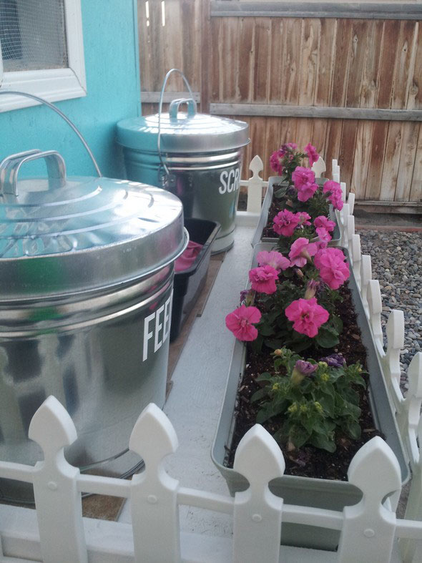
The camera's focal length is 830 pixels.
The metal can lid at [183, 133] has a depth from the camera of 6.3 feet.
The distance from the camera to the large galvanized feed can at [189, 161] minus the distance to the black plastic planter at [192, 275] comes out to 1.0 feet.
Seen from the camera, pixel [270, 302] lies at a depth of 5.0 feet.
Looking through the camera, the metal planter trough at [310, 486] is about 3.9 feet away.
As the crow flies, pixel [270, 302] to the metal planter trough at [310, 486] is 1.4 feet.
Taking depth into account, the black plastic planter at [192, 275] and the metal can lid at [183, 133] are 1.4 feet apart.
Ranking pixel [26, 330] and the wire bail handle at [172, 116] by depth, the farther comes out as the wire bail handle at [172, 116].
